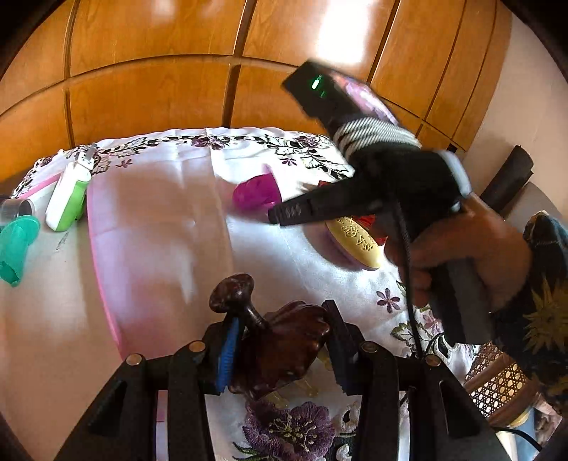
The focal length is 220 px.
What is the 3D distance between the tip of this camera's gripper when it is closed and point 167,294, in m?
0.085

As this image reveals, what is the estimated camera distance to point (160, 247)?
16.7cm

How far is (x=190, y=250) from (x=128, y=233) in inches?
2.67

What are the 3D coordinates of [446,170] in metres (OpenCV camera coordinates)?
(0.067, -0.032, 0.067)

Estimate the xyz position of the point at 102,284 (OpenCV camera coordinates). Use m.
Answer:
(-0.140, 0.029, 0.126)

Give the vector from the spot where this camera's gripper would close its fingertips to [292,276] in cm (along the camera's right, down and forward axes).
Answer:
(0.9, -1.0, 5.5)

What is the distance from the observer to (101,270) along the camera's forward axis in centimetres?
13.3

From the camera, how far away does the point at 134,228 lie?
0.173 metres

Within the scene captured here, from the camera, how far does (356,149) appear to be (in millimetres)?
92

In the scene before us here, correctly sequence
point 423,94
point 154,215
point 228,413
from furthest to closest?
point 423,94 → point 154,215 → point 228,413

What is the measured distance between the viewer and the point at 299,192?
0.955 feet

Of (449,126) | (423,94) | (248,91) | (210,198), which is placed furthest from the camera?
(449,126)

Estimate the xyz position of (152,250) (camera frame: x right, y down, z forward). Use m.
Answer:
(-0.110, 0.002, 0.163)

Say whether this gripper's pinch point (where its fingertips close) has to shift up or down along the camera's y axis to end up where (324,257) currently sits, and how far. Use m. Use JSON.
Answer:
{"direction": "up", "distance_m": 0.026}

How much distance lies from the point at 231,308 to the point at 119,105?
0.493 meters

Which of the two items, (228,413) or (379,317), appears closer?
(228,413)

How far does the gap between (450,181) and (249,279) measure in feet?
0.342

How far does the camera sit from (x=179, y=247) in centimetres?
17.3

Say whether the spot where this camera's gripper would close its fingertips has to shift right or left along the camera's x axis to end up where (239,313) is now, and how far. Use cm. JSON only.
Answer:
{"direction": "left", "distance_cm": 2.0}

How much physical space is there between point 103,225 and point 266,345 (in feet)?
0.642

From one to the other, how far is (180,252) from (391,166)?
6.48 inches

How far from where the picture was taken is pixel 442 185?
0.070m

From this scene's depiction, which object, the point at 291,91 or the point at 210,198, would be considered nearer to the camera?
the point at 291,91

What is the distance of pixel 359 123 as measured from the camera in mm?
89

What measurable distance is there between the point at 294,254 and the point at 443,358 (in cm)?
18.9

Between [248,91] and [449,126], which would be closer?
[248,91]

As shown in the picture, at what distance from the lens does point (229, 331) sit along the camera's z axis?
8.7 cm
